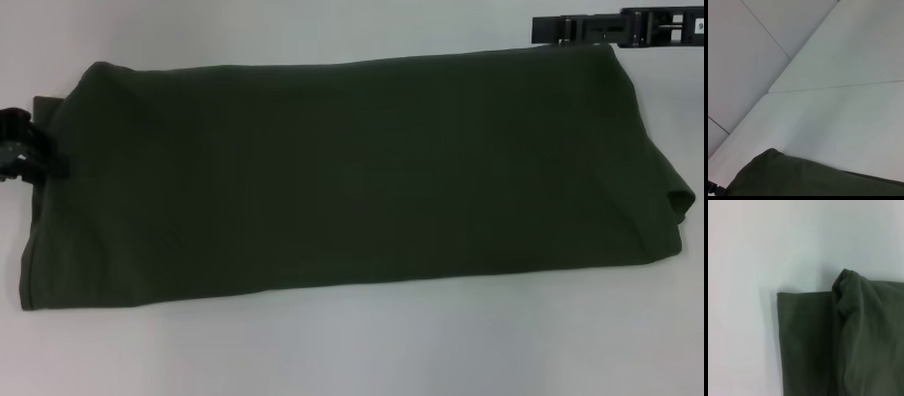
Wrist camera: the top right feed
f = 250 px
> does the shirt at pixel (822, 179) exceed 0.99 m in distance from the camera
Nope.
> Given the point at (774, 22) and the point at (868, 127), return the one farther from the camera.
In this photo, of the point at (774, 22) and the point at (868, 127), the more distant one is the point at (774, 22).
> Estimate the distance that separates the point at (713, 49) and the shirt at pixel (822, 179).
The straight-line distance between the point at (713, 49) and the shirt at pixel (822, 179) is 0.632 m.
